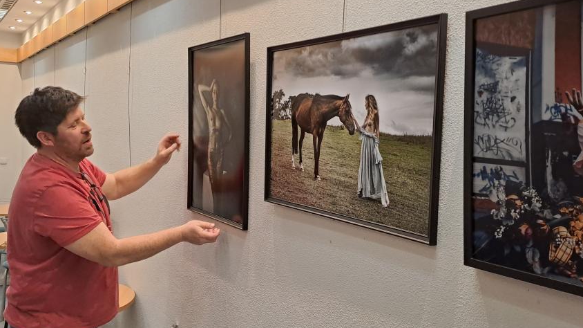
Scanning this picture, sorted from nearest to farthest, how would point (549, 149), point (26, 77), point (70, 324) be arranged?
point (549, 149), point (70, 324), point (26, 77)

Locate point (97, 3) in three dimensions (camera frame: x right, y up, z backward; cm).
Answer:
(-151, 125, -367)

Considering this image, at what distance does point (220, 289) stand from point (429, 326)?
1.22 metres

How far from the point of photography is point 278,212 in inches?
75.1

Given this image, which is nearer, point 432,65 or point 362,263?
point 432,65

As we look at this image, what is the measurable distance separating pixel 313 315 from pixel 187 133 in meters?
1.24

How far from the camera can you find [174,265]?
8.93 ft

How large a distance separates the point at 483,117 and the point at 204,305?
176 centimetres

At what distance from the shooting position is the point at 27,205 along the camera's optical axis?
1761 millimetres

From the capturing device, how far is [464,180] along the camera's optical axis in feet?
3.86

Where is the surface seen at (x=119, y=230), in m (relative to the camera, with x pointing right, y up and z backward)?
(-1.28, -0.49, -3.53)

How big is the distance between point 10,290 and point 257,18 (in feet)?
4.88

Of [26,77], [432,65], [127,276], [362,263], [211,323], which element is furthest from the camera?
[26,77]

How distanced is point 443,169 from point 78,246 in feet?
4.16

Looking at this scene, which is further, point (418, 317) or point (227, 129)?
point (227, 129)

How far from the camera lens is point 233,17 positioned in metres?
2.17

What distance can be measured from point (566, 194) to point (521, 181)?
99 mm

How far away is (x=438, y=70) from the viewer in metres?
1.24

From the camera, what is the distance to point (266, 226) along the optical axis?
1.98 metres

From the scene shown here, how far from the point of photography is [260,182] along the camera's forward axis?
79.0 inches

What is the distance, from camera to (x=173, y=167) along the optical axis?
2.70 meters

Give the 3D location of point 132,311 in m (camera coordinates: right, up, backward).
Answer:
(-1.08, -1.00, -3.26)
